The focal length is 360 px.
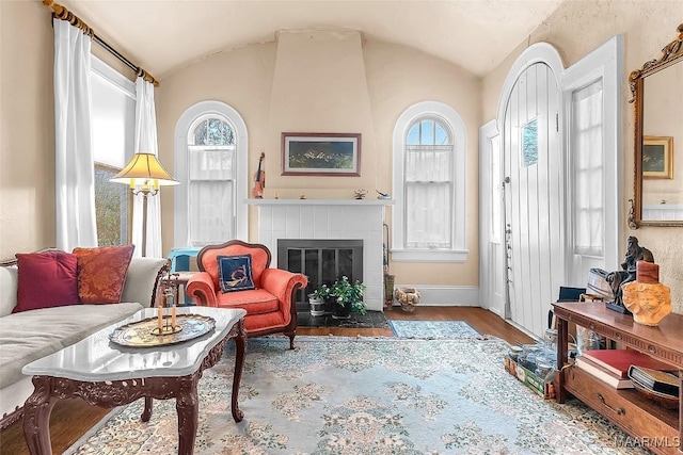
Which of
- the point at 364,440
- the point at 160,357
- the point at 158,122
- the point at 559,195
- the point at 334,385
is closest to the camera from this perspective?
the point at 160,357

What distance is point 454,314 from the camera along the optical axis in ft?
14.4

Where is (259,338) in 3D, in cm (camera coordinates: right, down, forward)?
(-77, 105, 343)

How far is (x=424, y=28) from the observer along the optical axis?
4.25 m

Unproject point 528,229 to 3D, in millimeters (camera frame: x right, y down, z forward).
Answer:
(1864, 21, 3607)

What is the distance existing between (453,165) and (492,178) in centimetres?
56

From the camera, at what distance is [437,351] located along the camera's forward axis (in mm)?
3105

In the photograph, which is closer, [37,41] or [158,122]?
[37,41]

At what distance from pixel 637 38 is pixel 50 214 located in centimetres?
454

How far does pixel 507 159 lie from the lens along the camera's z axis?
13.2 feet

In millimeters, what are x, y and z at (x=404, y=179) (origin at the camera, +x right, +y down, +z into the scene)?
(855, -646, 4879)

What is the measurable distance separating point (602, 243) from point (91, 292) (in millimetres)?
3784

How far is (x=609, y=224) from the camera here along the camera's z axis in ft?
8.32

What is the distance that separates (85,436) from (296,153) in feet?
11.4

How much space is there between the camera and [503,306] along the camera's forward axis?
4121mm

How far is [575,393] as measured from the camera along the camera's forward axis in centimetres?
213

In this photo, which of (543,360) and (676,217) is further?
(543,360)

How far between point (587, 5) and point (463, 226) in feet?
8.77

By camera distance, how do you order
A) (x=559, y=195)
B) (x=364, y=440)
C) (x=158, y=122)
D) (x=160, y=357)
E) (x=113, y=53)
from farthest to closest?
(x=158, y=122) → (x=113, y=53) → (x=559, y=195) → (x=364, y=440) → (x=160, y=357)

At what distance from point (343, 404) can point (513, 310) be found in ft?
8.45

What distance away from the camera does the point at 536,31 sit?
354 centimetres

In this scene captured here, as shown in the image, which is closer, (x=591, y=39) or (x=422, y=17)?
(x=591, y=39)

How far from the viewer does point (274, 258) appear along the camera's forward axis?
4469 mm
